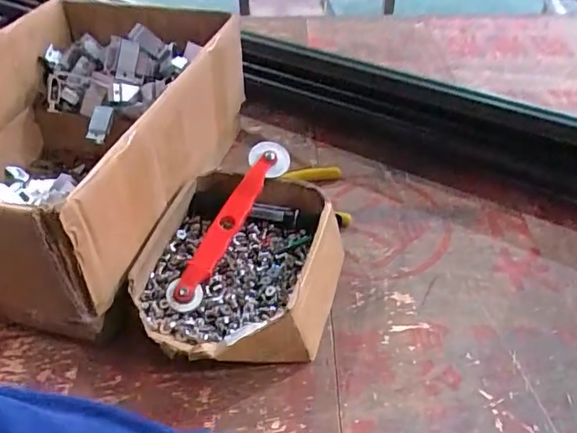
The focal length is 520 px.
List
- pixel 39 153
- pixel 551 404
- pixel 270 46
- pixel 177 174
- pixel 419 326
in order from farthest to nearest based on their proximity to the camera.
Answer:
pixel 270 46 > pixel 39 153 > pixel 177 174 > pixel 419 326 > pixel 551 404

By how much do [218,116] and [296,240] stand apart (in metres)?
0.149

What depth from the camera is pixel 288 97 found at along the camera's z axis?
73.0cm

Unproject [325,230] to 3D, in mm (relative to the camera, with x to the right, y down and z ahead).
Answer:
(35, 13, 494)

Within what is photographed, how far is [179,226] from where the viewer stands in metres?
0.537

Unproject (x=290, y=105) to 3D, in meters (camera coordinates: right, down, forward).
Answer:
(0.003, -0.158, 0.740)

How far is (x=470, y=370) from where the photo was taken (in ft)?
1.462

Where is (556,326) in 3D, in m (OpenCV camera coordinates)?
(0.247, 0.101, 0.479)

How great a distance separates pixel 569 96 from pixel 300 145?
1.362 ft

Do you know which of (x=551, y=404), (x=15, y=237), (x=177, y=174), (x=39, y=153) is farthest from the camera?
(x=39, y=153)

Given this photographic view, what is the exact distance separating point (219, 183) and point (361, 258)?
6.72 inches

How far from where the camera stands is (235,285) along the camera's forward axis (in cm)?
48.9

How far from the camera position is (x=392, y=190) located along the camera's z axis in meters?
0.624

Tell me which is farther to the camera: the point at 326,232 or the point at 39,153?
the point at 39,153

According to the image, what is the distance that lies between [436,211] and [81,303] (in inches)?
15.25

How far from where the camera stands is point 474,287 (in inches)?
20.29

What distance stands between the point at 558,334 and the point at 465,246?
0.124m

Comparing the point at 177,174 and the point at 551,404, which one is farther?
the point at 177,174

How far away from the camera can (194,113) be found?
509 millimetres

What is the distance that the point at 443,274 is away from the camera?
0.529 meters

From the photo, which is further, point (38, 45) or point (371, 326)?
point (38, 45)

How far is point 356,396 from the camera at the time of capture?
0.428 m

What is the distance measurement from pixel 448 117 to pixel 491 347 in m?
0.293
